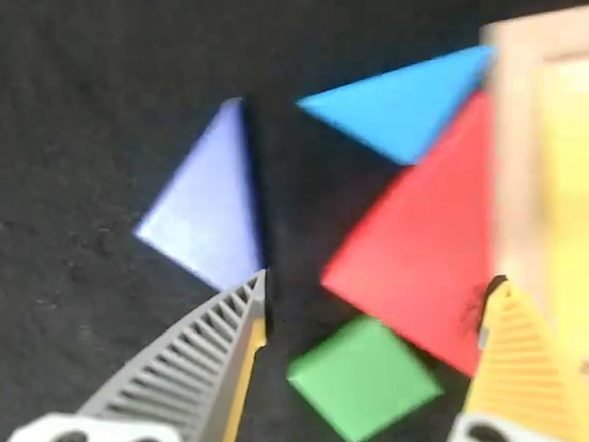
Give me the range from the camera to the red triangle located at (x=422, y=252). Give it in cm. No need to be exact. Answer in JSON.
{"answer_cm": 13}
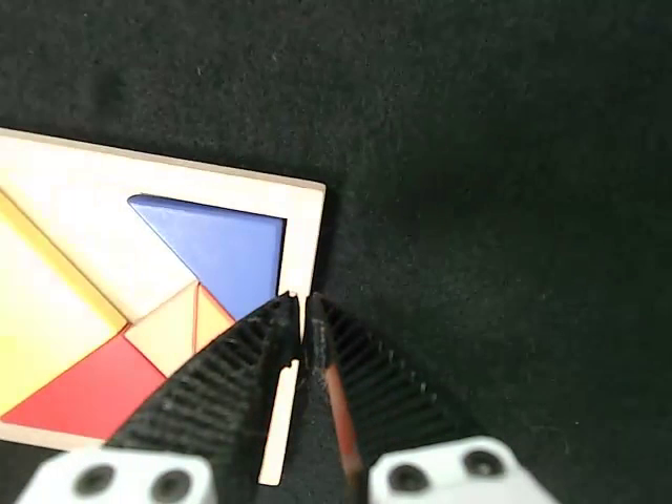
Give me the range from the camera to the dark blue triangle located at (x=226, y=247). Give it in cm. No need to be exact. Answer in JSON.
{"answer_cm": 15}
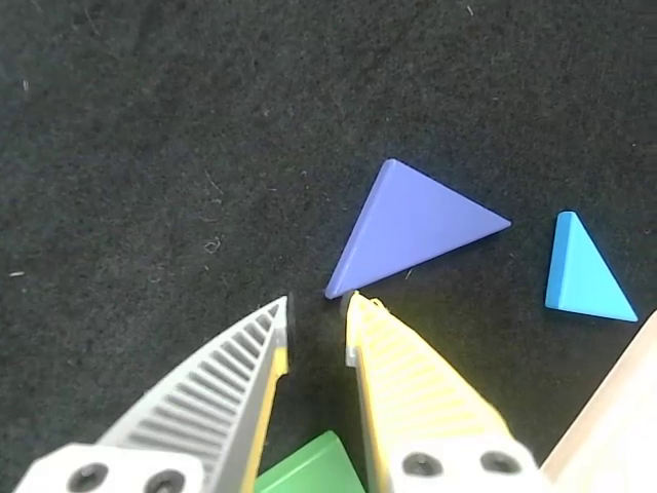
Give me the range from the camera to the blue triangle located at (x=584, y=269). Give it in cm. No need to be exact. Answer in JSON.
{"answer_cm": 16}
